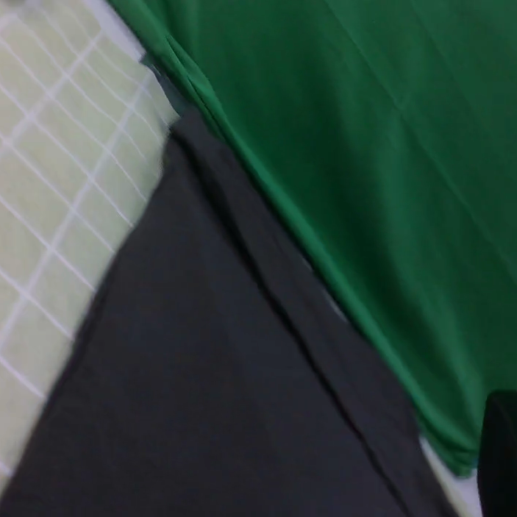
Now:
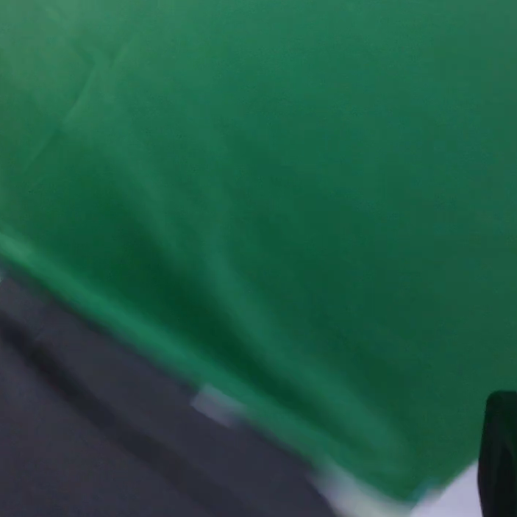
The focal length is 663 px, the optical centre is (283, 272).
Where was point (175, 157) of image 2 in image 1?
[377, 33]
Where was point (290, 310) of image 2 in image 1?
[436, 233]
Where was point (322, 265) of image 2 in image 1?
[486, 192]
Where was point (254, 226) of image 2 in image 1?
[431, 131]
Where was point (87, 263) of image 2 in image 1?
[252, 128]
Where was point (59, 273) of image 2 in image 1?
[226, 129]
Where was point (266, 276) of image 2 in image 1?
[424, 189]
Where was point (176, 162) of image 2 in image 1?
[376, 40]
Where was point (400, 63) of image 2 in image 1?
out of view
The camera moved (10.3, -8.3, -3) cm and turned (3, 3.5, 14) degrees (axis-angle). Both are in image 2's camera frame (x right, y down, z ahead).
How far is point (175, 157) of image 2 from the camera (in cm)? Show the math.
Same point in image 1: (377, 33)
Lens distortion: small
Without the rotation = (377, 33) rotated by (-3, -3.5, -14) degrees = (280, 62)
Disparity in x = 280 - 175 = 105 px
Pixels from centre = 280 - 283 = -3 px
Depth = (focal length · move right - pixels from centre · move ahead) / disparity = (663 · 10.3 - (-3) · (-3)) / 105 = (6828.9 - 9) / 105 = 6819.9 / 105 = 65.0 cm
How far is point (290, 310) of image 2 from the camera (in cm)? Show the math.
Same point in image 1: (436, 233)
Lens distortion: small
Without the rotation = (436, 233) rotated by (-3, -3.5, -14) degrees = (384, 237)
Disparity in x = 384 - 290 = 94 px
Pixels from centre = 384 - 283 = 101 px
Depth = (focal length · move right - pixels from centre · move ahead) / disparity = (663 · 10.3 - 101 · (-3)) / 94 = (6828.9 - (-303)) / 94 = 7131.9 / 94 = 75.9 cm
